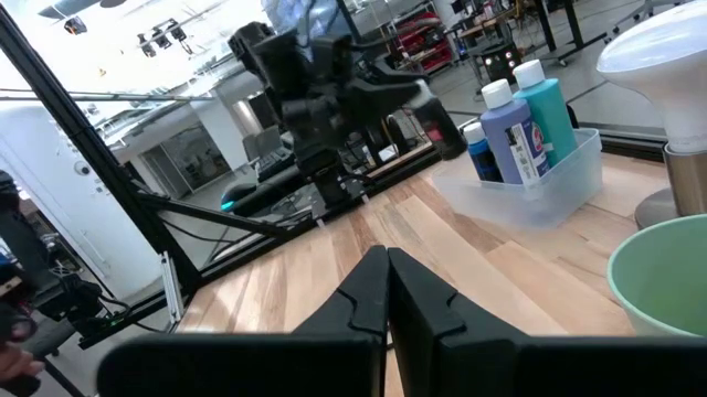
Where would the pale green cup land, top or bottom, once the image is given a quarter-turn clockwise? bottom
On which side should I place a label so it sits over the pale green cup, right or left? right
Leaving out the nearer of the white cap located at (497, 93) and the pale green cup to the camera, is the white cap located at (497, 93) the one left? yes
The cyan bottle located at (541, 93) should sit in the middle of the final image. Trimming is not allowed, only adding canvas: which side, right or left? right
